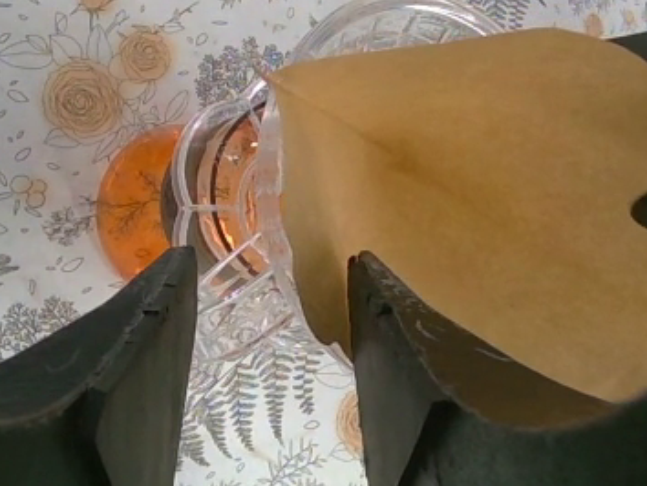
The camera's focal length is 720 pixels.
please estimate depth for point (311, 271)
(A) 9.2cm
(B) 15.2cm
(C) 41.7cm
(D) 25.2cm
(B)
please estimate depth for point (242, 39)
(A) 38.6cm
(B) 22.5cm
(A)
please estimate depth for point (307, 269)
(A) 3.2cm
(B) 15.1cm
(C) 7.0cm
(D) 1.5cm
(B)
